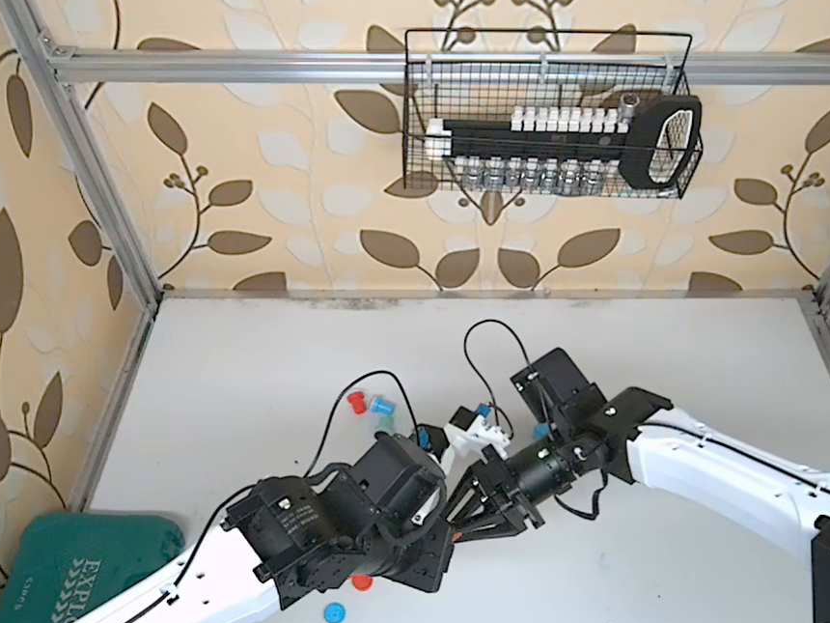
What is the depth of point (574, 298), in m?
1.229
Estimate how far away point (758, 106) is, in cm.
98.6
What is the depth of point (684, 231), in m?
1.169
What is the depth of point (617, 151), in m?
0.860
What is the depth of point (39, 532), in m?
0.900
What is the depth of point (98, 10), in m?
0.891
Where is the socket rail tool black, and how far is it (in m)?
(650, 139), 0.846 m
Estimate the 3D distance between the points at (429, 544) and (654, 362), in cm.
67.7
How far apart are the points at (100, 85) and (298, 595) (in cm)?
81.4
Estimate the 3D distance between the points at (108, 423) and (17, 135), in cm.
44.3
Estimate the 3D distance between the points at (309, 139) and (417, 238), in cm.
23.7
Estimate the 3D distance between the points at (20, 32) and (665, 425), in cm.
89.7
